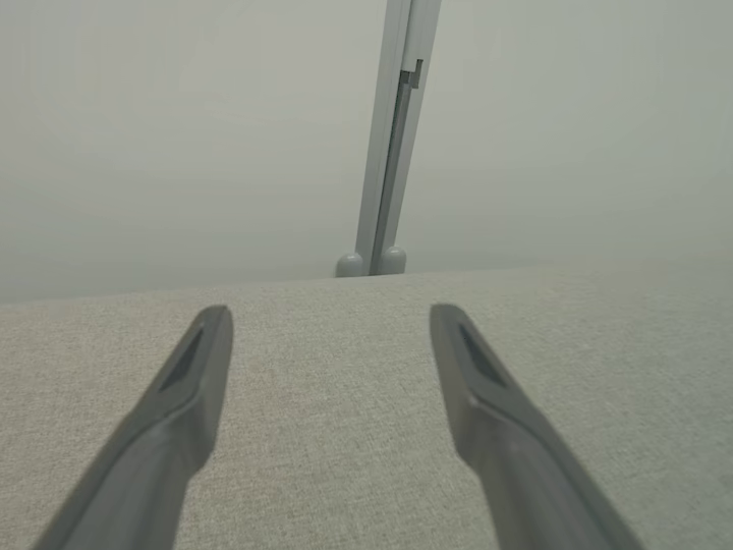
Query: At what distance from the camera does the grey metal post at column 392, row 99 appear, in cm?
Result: 64.4 centimetres
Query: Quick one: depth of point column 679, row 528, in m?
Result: 0.226 metres
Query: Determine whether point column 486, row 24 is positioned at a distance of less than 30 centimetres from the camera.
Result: No
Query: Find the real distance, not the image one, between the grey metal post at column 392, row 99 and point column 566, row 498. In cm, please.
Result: 63.2 centimetres
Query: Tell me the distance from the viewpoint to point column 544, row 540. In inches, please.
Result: 2.4 inches
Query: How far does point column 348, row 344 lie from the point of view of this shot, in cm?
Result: 32.1 centimetres
